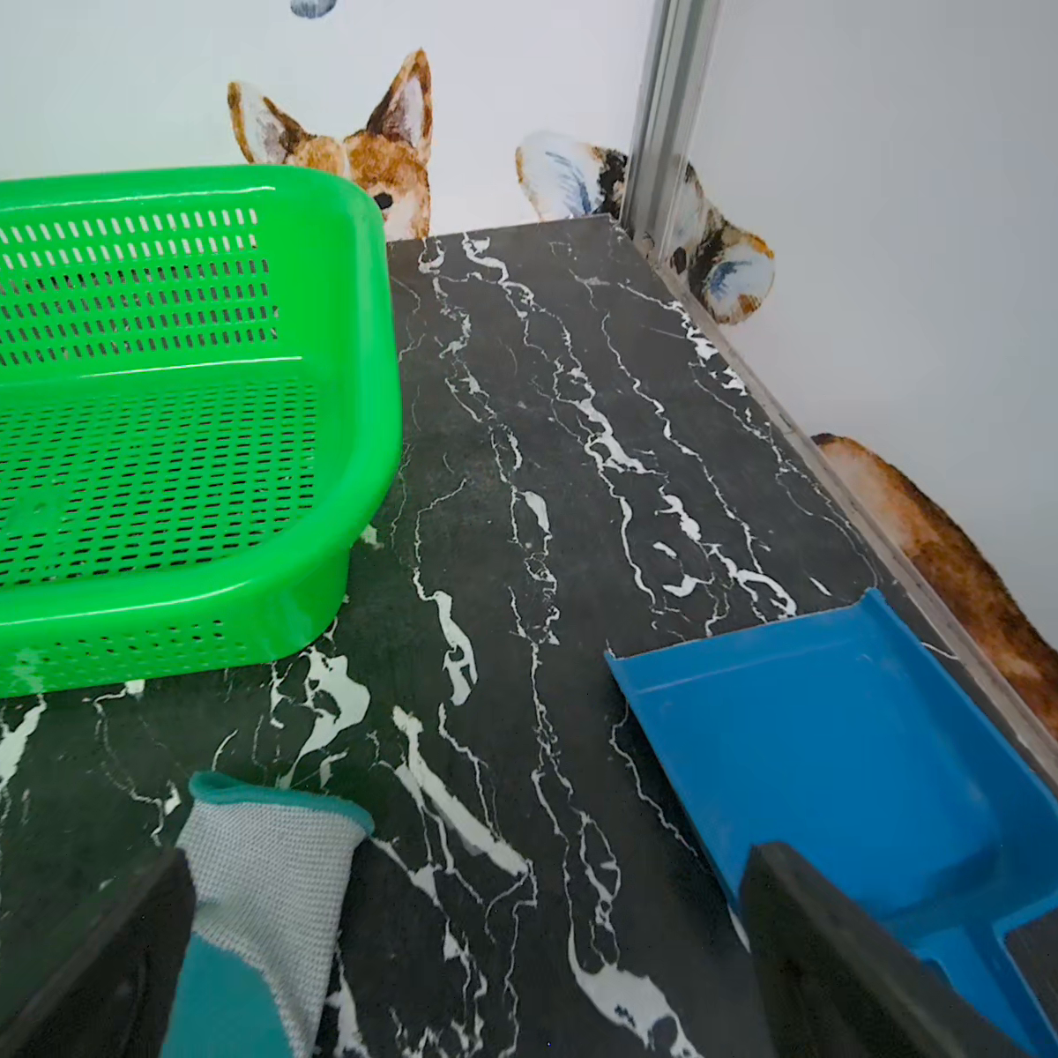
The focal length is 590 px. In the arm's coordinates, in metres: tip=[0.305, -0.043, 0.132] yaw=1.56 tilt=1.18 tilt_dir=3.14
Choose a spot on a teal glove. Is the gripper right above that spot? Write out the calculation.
Teal glove: at (272, 879)
Where the gripper would land: (482, 981)
Offset right in the image ≈ -0.070 m
Offset up in the image ≈ 0.025 m
Image right, in the arm's axes = (cos(yaw), sin(yaw)) = (cos(1.56), sin(1.56)) = (0.011, 1.000)
Image up, in the arm's axes = (-sin(yaw), cos(yaw)) = (-1.000, 0.011)
Move = offset right × image right + offset up × image up = -0.070 × (0.011, 1.000) + 0.025 × (-1.000, 0.011) = (-0.026, -0.070) m
New position = tip + move = (0.305, -0.043) + (-0.026, -0.070) = (0.279, -0.113) m
Distance to move = √((-0.026)² + (-0.070)²) = 0.075 m
Lined up (within 0.02 m)? 0.075 ≥ 0.02, so no
